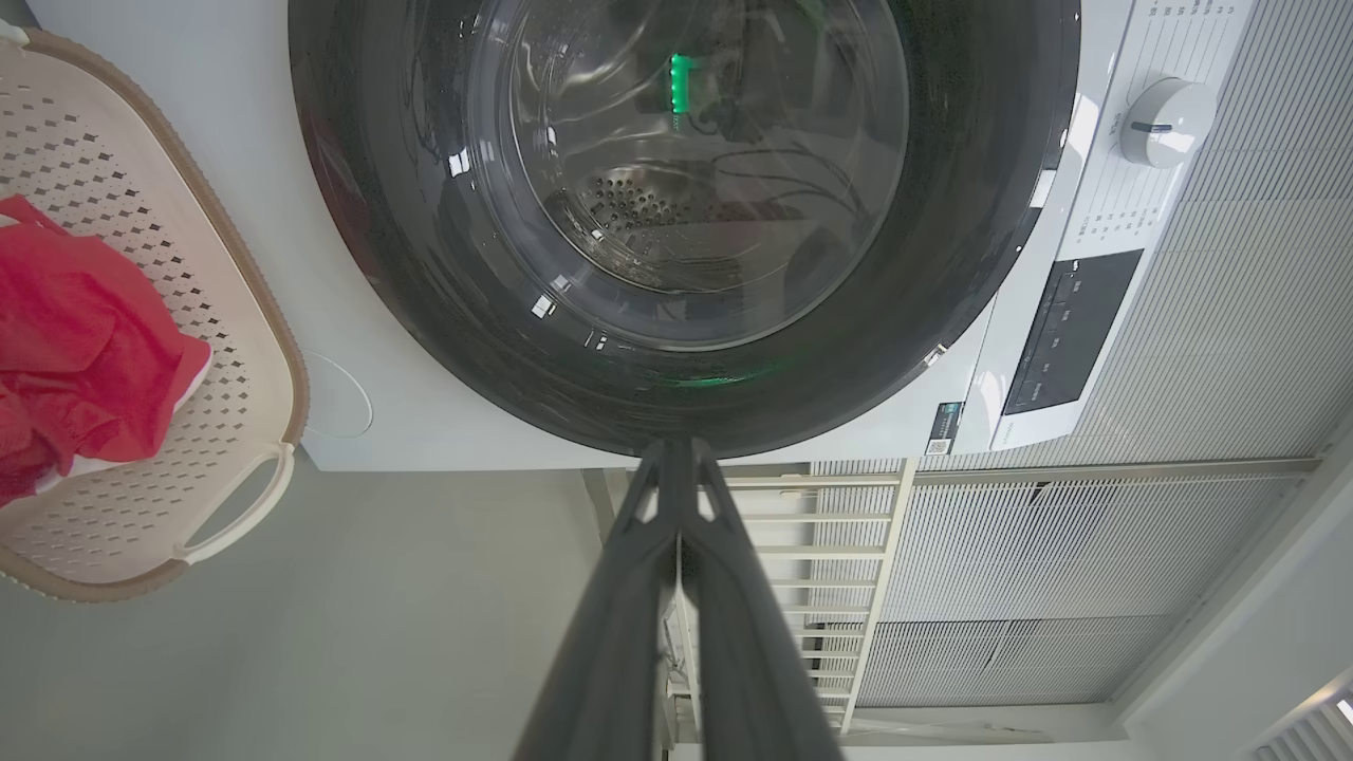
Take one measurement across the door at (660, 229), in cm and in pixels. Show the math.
Actual size ~ 47.7 cm
Edges: (339, 229), (1030, 229)
Apparent size = 1030 - 339 = 691 px
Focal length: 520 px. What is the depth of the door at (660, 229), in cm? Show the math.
Distance = focal length * actual size / apparent size = 520 * 47.7 / 691 = 35.9 cm
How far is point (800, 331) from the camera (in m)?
0.42
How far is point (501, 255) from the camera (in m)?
0.40
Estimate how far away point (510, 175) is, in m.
0.40
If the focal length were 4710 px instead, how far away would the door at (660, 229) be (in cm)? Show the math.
Distance = focal length * actual size / apparent size = 4710 * 47.7 / 691 = 325.1 cm
